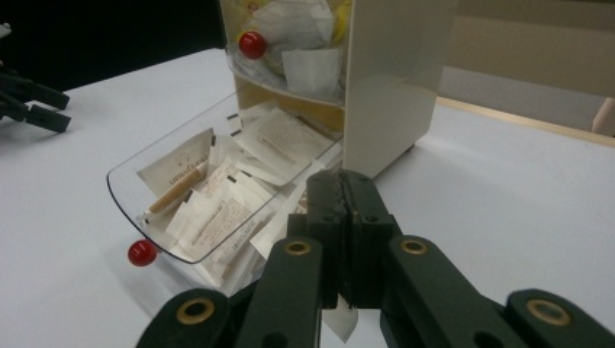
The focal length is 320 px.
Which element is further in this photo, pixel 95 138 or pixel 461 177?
pixel 95 138

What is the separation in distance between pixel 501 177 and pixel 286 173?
0.222 meters

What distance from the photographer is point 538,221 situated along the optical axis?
10.27 inches

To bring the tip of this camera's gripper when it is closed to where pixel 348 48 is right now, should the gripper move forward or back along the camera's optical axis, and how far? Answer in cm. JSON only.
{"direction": "forward", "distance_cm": 6.7}

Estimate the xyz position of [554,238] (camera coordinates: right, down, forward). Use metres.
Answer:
(0.195, 0.051, 0.246)

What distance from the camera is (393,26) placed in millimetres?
204

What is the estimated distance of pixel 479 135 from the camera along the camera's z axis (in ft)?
1.204

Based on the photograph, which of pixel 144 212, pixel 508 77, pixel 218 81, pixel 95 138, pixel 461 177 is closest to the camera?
pixel 144 212

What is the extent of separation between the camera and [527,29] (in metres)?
1.069

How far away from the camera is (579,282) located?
0.217m

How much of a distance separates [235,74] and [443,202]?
215mm

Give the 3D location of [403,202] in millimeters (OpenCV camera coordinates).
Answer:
(87, 26, 282)

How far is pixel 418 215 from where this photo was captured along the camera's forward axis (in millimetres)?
269

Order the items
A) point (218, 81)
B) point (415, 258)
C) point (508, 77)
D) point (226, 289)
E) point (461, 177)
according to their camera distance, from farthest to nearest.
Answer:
point (508, 77), point (218, 81), point (461, 177), point (226, 289), point (415, 258)

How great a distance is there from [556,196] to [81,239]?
0.412 meters

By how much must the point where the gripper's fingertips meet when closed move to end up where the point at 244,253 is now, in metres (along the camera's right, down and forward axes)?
(-0.048, 0.043, 0.085)

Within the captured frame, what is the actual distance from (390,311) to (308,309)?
0.096ft

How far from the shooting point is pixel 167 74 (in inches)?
21.47

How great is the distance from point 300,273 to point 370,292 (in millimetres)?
25

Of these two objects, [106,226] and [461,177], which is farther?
[461,177]

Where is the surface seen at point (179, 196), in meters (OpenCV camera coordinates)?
(-0.094, 0.017, 0.231)

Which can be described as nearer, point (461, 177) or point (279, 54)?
point (279, 54)

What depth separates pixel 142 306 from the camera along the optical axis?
207mm

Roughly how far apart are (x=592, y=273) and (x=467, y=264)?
85 millimetres

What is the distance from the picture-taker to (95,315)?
203 millimetres

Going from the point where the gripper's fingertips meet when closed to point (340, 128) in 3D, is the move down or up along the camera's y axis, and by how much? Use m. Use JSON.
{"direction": "up", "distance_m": 0.043}

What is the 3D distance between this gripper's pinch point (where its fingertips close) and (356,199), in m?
0.026
